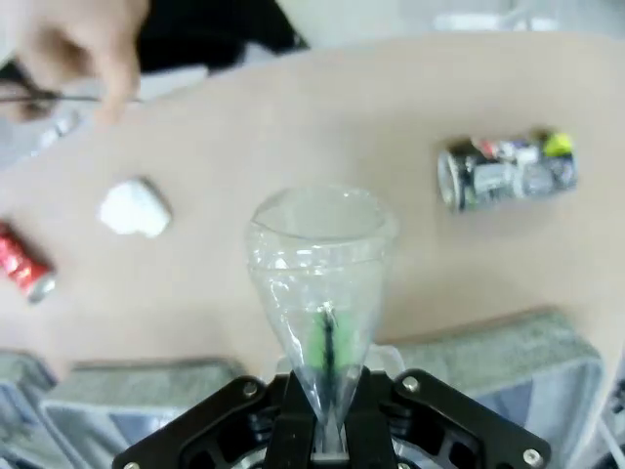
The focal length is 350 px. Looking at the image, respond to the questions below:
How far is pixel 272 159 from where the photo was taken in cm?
29.1

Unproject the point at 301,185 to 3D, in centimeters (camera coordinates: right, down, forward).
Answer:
(-0.7, -4.9, 29.6)

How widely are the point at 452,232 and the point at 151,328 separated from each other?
0.327 m

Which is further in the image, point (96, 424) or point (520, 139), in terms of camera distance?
point (96, 424)

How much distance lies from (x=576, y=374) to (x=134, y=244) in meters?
0.480

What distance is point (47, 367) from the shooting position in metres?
0.431

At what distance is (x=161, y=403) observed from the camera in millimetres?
305

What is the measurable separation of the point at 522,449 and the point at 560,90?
0.301m

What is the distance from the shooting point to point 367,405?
9.2cm

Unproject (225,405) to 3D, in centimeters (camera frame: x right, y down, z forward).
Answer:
(-2.5, 4.6, 9.4)

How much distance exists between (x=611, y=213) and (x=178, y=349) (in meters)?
0.485

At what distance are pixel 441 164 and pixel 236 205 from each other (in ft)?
0.579

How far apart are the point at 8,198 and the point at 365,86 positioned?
1.461ft

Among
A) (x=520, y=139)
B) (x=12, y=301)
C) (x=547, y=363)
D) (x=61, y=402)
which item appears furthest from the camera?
(x=12, y=301)

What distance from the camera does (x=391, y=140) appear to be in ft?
0.899

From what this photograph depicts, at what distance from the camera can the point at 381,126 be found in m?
0.271

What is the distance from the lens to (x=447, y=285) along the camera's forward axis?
0.310 metres

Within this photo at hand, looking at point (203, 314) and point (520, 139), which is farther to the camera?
point (203, 314)

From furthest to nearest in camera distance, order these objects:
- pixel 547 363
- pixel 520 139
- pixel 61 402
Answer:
pixel 61 402 → pixel 520 139 → pixel 547 363

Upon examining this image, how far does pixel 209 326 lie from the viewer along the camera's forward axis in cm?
35.6

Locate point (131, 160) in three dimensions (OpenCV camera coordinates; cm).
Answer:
(-17.0, -7.9, 30.6)

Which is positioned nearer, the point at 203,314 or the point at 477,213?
the point at 477,213

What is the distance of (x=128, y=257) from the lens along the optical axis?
34.1cm
